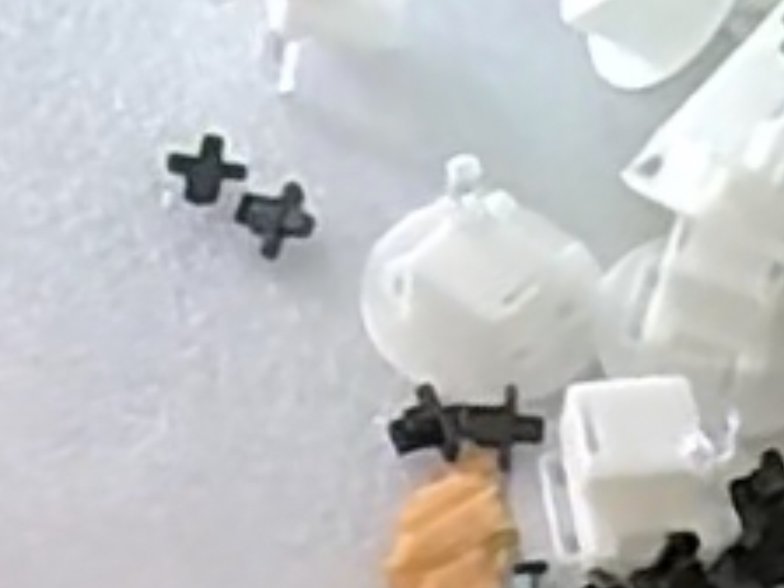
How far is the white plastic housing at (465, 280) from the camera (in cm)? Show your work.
Opposite edges: (389, 227), (577, 380)
True size ≈ 3.2 cm
Size in the image = √((577 - 389)² + (380 - 227)²) = 242 px
Focal length ≈ 1980 px
Distance = focal length · true size / size in the image = 1980 · 3.2 / 242 = 26.2 cm
